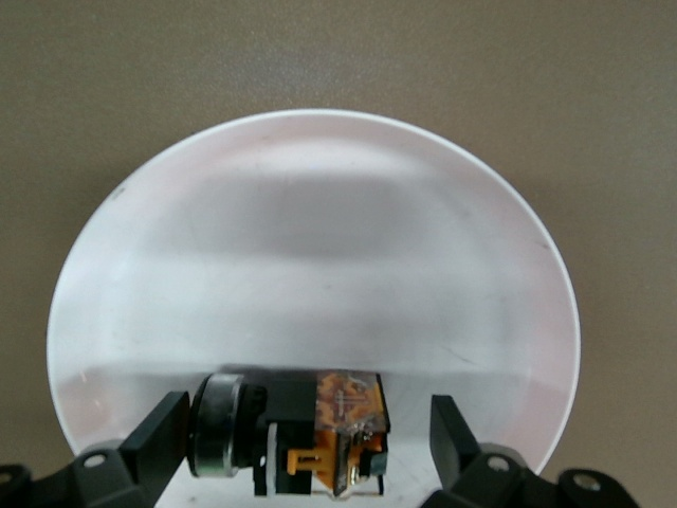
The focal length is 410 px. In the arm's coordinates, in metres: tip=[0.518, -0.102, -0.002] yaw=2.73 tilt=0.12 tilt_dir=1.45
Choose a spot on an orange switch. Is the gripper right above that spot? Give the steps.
Orange switch: at (318, 434)
Going straight down, the gripper lands at: (314, 404)
Gap right in the picture ≈ 0.003 m
Gap up in the picture ≈ 0.009 m (measured parallel to the ground, though from here the point appears below the landing spot)
Picture right, in the arm's axes = (cos(yaw), sin(yaw)) = (cos(2.73), sin(2.73)) = (-0.916, 0.400)
Picture up, in the arm's axes = (-sin(yaw), cos(yaw)) = (-0.400, -0.916)
Move = gap right · picture right + gap up · picture up = 0.003 · (-0.916, 0.400) + 0.009 · (-0.400, -0.916) = (-0.006, -0.007) m
Target = tip + move = (0.518, -0.102) + (-0.006, -0.007) = (0.512, -0.109) m
Length of the move = √((-0.006)² + (-0.007)²) = 0.009 m
Lined up (within 0.02 m)? 0.009 < 0.02, so yes
